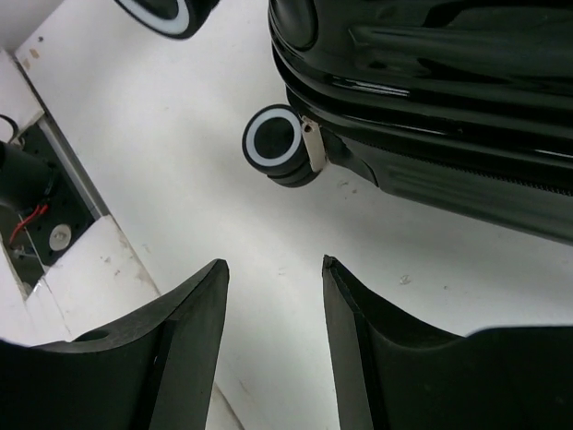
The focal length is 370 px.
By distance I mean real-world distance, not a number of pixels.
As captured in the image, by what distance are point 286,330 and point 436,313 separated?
4.25 inches

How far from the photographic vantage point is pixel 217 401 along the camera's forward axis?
0.274m

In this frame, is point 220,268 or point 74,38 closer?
point 220,268

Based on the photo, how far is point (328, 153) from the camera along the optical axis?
287 mm

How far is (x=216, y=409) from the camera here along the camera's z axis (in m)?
0.272

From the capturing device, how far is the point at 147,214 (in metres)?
0.357

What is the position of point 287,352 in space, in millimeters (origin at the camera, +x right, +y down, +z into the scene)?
(1, 102, 269)

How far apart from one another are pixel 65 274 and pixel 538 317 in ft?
1.342

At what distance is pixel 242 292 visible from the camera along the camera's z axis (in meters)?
0.297

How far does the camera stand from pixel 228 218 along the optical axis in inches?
12.73

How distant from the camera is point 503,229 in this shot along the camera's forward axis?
0.244m

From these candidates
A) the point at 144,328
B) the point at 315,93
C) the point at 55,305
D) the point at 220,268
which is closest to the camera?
the point at 144,328

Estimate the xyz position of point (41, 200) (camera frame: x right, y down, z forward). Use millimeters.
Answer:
(-274, -16, 404)

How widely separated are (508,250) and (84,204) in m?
0.396

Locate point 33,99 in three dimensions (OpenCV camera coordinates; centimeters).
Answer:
(-33.6, -15.4, 48.3)

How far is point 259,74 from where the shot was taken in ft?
1.189

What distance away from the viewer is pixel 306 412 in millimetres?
251

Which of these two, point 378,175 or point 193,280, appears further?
point 378,175

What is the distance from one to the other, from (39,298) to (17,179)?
12.5cm

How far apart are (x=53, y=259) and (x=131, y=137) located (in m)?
0.153

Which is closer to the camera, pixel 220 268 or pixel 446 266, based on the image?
pixel 220 268

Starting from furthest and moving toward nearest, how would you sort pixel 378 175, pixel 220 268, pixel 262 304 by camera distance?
pixel 262 304 → pixel 378 175 → pixel 220 268

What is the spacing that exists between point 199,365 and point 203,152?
280 millimetres
